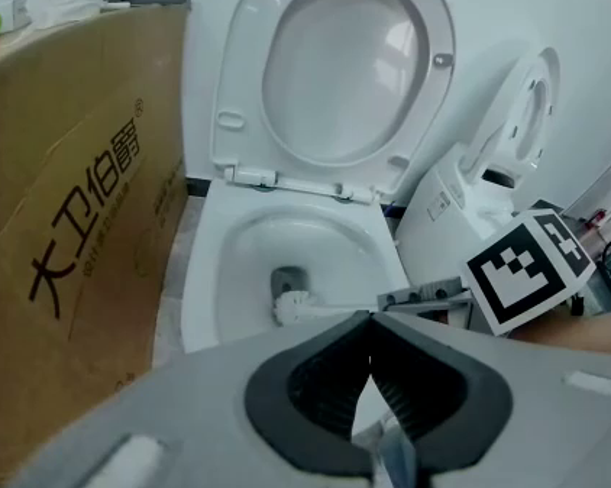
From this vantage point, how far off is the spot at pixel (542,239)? roughly 9 centimetres
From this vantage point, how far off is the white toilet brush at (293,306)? roughly 42 centimetres
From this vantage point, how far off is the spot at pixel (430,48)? roughly 20 centimetres
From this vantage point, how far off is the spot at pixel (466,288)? roughly 19 centimetres
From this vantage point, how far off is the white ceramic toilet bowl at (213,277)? roughly 31 centimetres
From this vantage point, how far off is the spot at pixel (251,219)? roughly 40 centimetres
